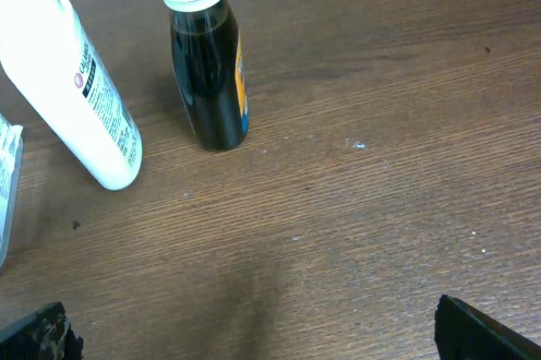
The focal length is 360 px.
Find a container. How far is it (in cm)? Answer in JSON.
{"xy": [52, 64], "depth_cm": 14.5}
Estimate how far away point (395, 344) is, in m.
0.165
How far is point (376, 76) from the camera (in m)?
0.244
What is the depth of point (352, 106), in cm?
23.4
